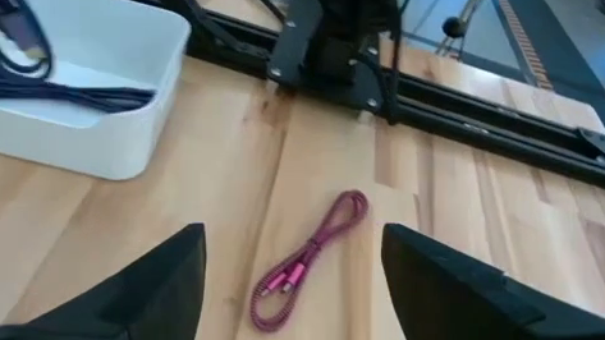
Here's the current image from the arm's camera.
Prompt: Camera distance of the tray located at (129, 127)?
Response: 0.277m

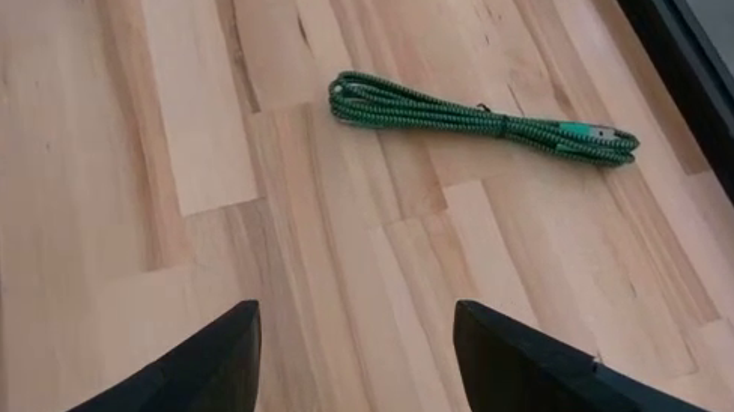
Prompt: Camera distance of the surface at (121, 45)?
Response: 0.281m

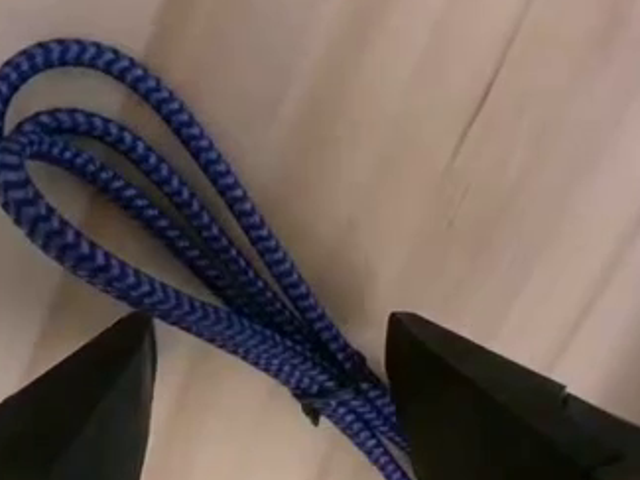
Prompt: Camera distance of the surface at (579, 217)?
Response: 0.129m

